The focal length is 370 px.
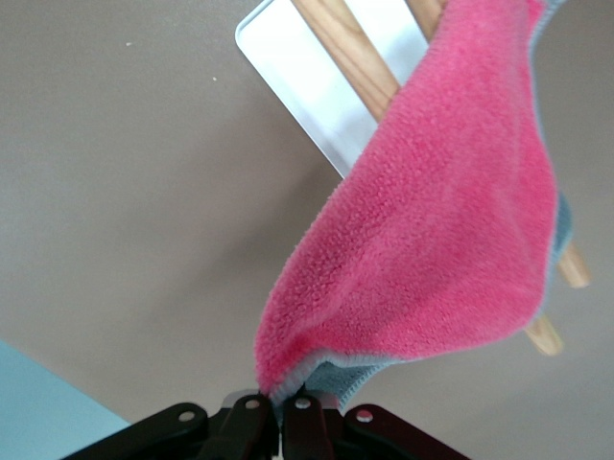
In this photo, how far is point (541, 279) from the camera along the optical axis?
0.187 metres

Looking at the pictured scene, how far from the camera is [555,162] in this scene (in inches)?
11.57

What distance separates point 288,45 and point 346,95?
5.0 cm

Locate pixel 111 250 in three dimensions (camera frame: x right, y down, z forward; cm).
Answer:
(-15.6, 1.3, 29.2)

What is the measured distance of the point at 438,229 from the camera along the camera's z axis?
16.7 cm

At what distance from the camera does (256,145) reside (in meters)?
0.266

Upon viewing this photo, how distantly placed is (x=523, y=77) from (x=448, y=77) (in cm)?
6.1

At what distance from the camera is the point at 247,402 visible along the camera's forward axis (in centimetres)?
11.8

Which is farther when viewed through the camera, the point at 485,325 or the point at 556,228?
the point at 556,228

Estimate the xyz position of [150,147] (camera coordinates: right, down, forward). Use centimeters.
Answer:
(-11.2, -6.1, 26.0)

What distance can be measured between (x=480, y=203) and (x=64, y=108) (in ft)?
0.860

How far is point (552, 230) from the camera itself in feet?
0.647

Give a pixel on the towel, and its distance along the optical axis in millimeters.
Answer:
(442, 231), 168 millimeters

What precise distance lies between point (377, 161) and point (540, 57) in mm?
194

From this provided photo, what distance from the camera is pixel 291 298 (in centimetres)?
13.6

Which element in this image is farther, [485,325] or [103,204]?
[103,204]

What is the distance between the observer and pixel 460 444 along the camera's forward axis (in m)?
0.444
